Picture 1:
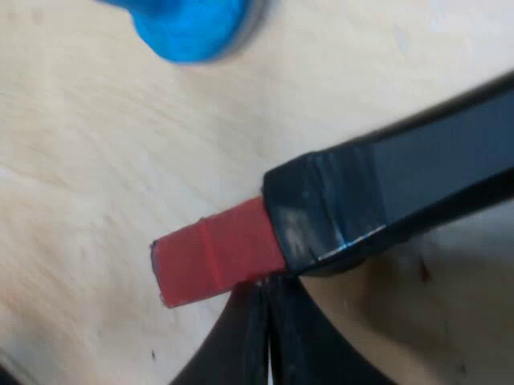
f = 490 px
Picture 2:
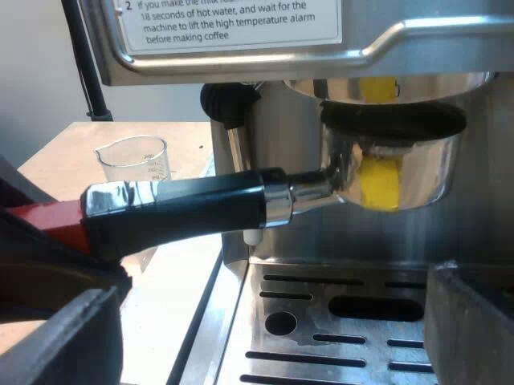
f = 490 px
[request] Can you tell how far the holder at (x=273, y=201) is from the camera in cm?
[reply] 20.8
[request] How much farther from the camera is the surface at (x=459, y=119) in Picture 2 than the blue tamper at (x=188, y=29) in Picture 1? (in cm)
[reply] 6.9
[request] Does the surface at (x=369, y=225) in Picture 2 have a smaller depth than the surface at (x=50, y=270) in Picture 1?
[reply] nope
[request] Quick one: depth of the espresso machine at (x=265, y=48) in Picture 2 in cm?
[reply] 15.5
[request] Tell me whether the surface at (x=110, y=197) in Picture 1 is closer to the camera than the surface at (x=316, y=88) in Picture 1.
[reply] nope
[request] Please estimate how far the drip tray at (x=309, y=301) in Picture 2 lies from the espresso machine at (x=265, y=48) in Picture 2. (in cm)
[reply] 19.3
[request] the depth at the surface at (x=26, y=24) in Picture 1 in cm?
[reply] 19.1
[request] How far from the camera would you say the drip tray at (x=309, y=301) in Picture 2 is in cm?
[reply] 30.9
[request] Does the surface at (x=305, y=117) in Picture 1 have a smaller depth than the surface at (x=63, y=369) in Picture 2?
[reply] nope
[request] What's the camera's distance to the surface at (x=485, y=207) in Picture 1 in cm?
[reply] 10.3
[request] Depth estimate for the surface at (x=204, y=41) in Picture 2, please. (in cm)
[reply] 15.7
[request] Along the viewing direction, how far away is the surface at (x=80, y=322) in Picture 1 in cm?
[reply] 20.1
